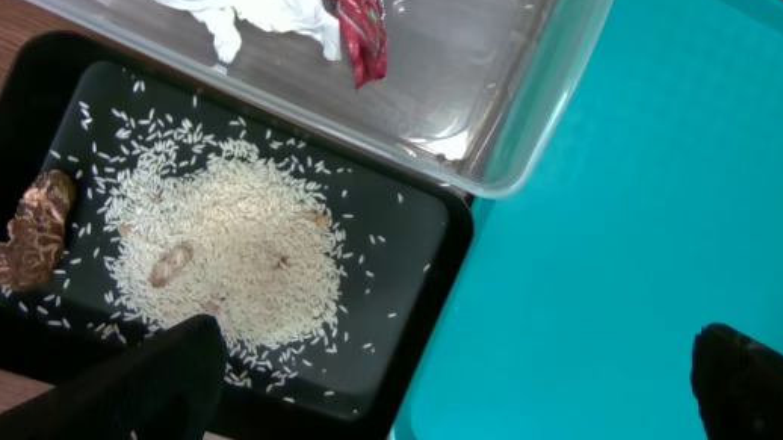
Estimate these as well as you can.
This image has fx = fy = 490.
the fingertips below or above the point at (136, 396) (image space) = Above
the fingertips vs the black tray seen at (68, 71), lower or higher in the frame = Lower
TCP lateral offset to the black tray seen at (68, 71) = Left: 24 cm
